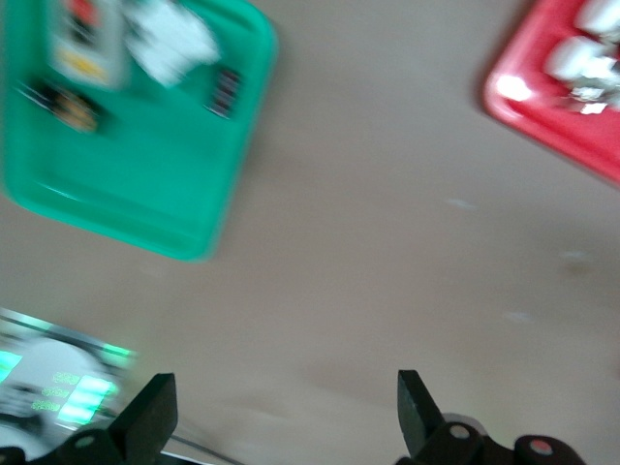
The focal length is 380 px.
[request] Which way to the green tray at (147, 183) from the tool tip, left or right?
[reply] left
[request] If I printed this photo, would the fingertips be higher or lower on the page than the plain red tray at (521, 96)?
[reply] lower
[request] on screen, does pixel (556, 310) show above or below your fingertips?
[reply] above
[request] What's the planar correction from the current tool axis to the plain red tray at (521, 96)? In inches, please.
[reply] 10.1 in to the right and 8.0 in up
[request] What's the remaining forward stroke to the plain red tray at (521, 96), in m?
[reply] 0.294 m
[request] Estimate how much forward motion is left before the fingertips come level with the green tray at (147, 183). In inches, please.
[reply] 13.7 in
